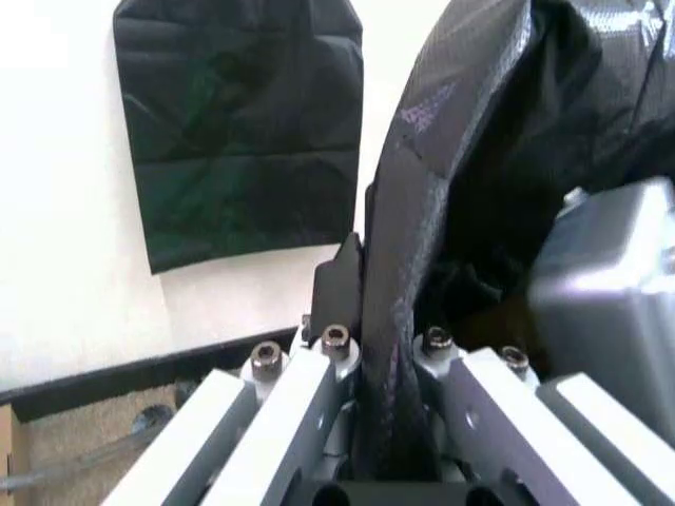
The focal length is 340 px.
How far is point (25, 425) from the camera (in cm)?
52.6
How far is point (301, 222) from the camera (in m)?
0.53
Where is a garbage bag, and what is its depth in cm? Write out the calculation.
Location: (243, 90)
Edge pixels: (129, 136), (360, 128)
Span in the image = sqrt((360 - 129)^2 + (136 - 128)^2) = 231 px
True span: about 30.5 cm
Depth = focal length * true span / span in the image = 340 * 30.5 / 231 = 44.9 cm
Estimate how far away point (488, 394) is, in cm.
6.9
